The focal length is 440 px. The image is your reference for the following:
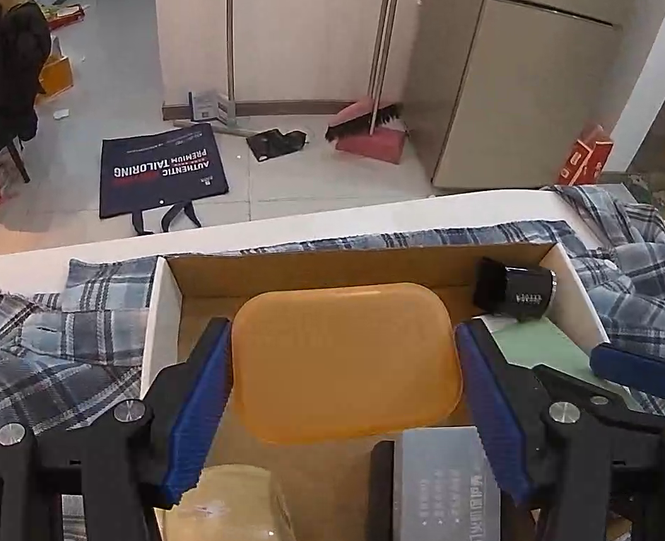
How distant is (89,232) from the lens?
3.854ft

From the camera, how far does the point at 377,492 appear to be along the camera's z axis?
0.597 feet

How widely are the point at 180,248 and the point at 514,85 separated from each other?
1.161m

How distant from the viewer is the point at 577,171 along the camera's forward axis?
4.482 ft

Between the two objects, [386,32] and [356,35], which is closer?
[386,32]

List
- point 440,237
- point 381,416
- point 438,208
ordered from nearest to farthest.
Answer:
point 381,416
point 440,237
point 438,208

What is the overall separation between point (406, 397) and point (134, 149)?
1547mm

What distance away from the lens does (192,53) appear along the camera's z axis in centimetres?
133.9

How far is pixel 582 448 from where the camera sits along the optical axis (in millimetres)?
65

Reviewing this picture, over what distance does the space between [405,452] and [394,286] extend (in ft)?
0.299

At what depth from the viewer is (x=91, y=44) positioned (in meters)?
1.937

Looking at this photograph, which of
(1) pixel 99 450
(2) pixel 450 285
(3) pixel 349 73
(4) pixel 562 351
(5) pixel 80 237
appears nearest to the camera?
(1) pixel 99 450

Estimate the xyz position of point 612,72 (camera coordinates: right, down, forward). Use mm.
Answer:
(1075, -722, 1279)

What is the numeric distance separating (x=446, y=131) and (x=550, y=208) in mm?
992

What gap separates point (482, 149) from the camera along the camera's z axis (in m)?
1.297

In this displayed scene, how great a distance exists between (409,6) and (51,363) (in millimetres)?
1515

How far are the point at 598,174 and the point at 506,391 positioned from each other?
1.718 meters

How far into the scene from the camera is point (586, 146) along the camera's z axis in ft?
4.274

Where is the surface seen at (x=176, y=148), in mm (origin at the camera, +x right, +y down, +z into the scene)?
(-557, -419, 1424)

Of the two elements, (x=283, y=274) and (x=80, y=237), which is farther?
(x=80, y=237)

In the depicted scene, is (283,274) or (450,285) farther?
(450,285)

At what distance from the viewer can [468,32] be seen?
1.007m

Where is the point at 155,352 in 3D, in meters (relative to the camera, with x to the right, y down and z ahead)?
(-0.081, 0.039, 0.186)
